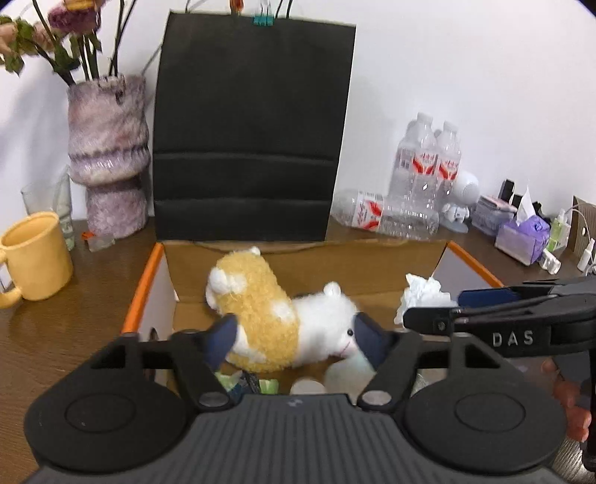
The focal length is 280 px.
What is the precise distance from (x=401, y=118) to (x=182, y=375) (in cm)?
55.1

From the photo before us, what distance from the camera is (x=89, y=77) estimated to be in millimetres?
233

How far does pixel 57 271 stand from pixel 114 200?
5.37 inches

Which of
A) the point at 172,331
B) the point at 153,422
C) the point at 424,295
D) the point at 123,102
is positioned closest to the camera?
the point at 153,422

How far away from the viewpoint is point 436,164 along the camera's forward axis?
1.585ft

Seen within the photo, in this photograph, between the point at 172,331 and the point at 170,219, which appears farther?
the point at 170,219

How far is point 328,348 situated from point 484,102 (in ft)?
2.14

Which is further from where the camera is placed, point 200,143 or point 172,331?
point 200,143

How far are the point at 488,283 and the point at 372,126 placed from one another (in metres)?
0.35

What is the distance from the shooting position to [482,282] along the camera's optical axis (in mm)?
256

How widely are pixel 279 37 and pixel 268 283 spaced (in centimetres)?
30.6

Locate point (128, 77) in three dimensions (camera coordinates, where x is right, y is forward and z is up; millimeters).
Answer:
(-218, 260, 224)

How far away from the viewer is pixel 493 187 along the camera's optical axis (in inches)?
23.97

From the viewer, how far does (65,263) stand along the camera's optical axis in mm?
257

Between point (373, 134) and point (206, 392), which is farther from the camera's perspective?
point (373, 134)

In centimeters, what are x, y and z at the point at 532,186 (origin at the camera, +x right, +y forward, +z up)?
(76.9, 64.8, 20.9)

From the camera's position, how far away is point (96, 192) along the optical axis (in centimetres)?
31.8

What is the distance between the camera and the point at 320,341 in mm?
204

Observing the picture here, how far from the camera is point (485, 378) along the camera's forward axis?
0.190ft

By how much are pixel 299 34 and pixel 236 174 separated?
0.21m

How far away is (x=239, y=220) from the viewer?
38.0cm

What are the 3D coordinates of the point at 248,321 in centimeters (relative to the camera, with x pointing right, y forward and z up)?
(-3.3, 18.6, -4.9)

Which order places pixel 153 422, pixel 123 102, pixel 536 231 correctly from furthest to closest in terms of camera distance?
pixel 536 231
pixel 123 102
pixel 153 422
